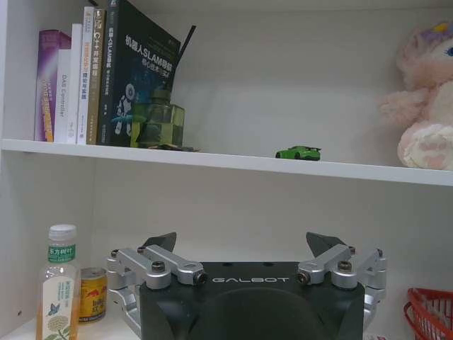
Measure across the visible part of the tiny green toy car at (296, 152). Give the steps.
Physical span ≈ 6.9 cm
Edge pixels: (278, 151), (320, 154)
Apparent span = sqrt((320 - 278)^2 + (154 - 151)^2) = 42 px
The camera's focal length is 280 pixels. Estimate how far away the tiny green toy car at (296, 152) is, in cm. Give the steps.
Distance from the camera = focal length * physical span / apparent span = 280 * 6.9 / 42 = 46.0 cm
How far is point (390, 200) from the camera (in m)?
0.560
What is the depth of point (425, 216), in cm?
54.8
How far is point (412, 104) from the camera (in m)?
0.453
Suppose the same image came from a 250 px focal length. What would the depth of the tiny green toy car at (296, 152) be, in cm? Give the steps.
Distance from the camera = focal length * physical span / apparent span = 250 * 6.9 / 42 = 41.1 cm
